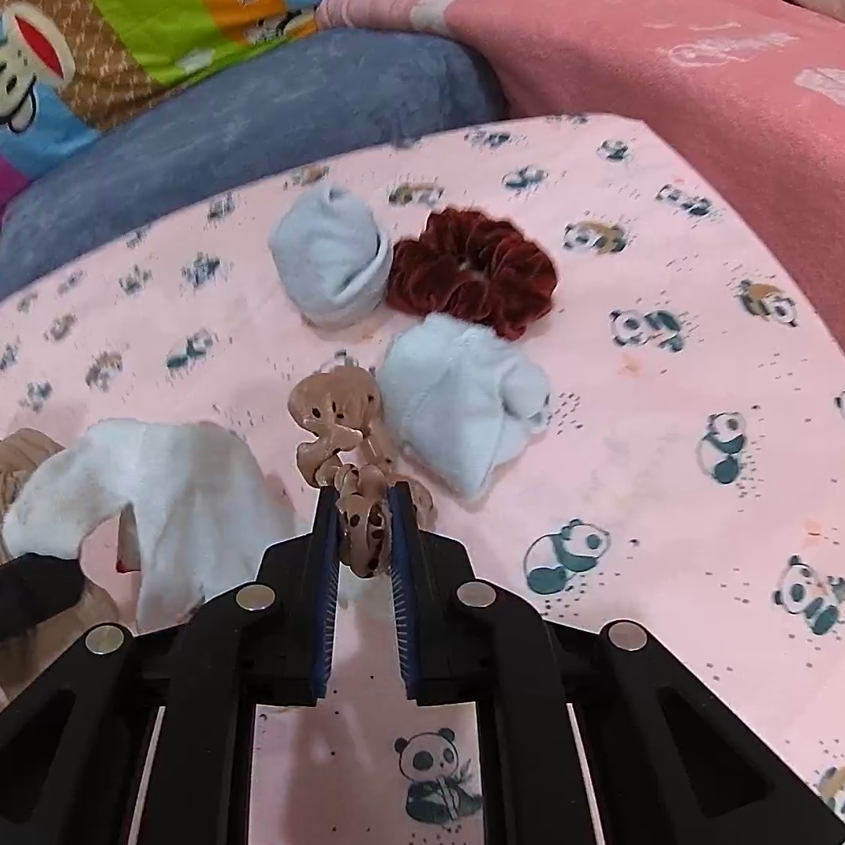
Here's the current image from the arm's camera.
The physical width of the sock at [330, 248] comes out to 5.0 cm.
